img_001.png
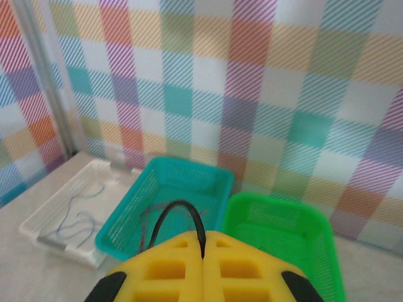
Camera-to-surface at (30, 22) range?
716 millimeters
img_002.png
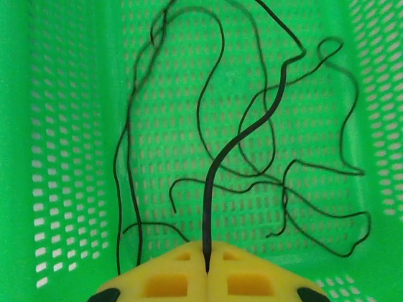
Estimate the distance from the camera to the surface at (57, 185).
154 millimeters
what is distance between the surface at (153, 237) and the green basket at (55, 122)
108 millimeters
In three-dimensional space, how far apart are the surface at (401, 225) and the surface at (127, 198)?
196 millimeters
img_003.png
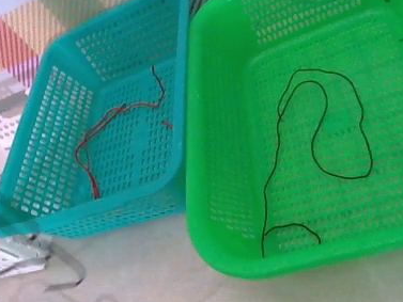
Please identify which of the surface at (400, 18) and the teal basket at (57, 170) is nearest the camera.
The surface at (400, 18)
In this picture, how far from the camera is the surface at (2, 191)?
505 millimeters
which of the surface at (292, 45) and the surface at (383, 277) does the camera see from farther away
The surface at (292, 45)
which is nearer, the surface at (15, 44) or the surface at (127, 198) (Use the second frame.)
The surface at (15, 44)
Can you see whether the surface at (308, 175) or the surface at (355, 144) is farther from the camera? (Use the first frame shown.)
The surface at (308, 175)
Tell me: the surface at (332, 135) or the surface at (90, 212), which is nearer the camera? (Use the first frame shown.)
The surface at (332, 135)
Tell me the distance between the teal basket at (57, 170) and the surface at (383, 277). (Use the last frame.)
430 millimeters
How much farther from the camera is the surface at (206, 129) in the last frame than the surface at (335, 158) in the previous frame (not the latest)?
199 millimeters
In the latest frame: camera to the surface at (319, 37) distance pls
536 millimeters
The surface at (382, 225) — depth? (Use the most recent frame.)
369 millimeters
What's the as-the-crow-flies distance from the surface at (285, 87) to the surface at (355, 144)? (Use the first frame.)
210 millimeters
